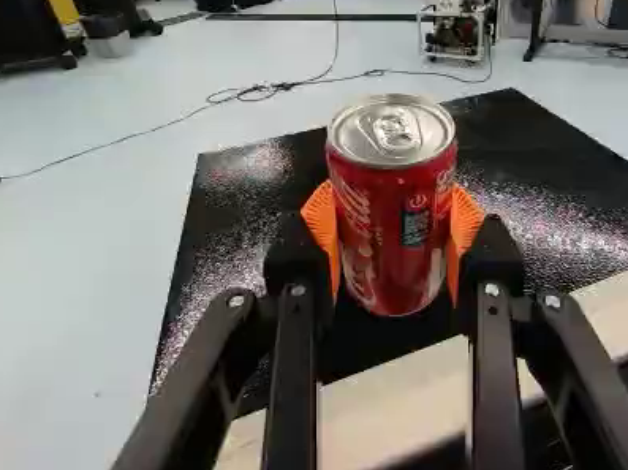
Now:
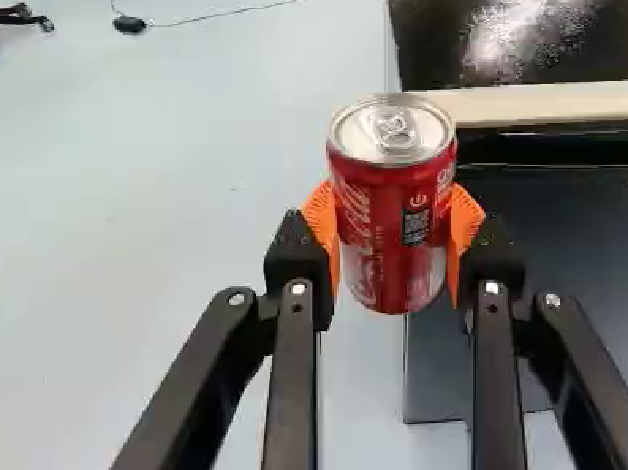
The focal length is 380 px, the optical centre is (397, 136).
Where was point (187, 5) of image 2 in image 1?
[56, 143]
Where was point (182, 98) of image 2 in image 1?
[38, 270]
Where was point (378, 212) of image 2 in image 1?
moved
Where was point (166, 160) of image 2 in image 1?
[10, 367]
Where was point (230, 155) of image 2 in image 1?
[96, 342]
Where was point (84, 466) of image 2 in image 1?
out of view
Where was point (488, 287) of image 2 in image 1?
on the gripper
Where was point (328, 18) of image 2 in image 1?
[224, 132]
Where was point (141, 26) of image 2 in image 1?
out of view
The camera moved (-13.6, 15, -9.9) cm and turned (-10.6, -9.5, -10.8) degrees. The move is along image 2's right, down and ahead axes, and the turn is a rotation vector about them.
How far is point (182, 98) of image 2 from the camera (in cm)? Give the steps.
Match in image 1: (38, 270)
Lens distortion: too large to triangulate
Depth by eye: about 169.0 cm
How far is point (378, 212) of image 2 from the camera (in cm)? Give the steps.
Match in image 1: it moved, so can't triangulate
Depth by eye: about 16.8 cm
